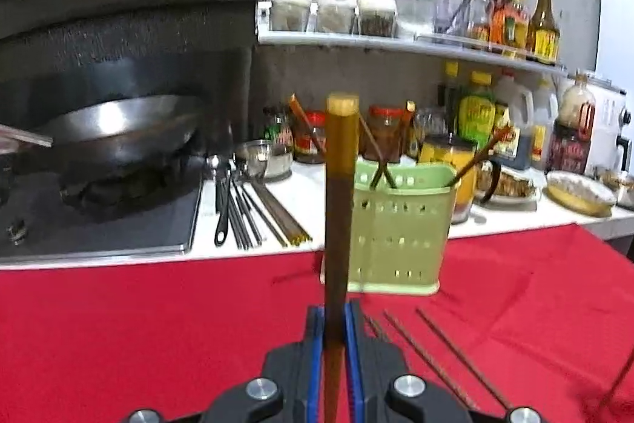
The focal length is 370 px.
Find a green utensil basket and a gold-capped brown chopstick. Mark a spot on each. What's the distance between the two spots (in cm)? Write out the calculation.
Green utensil basket: at (398, 235), depth ≈ 39.0 cm
Gold-capped brown chopstick: at (456, 349), depth ≈ 33.7 cm
Gap across the image ≈ 12.2 cm
Depth gap = 39.0 − 33.7 = 5.3 cm
Distance = √(gap across the image² + depth gap²) = √(12.2² + 5.3²) = 13.3 cm
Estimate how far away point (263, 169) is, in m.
0.72
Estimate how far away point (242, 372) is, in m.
0.30
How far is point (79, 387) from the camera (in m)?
0.26
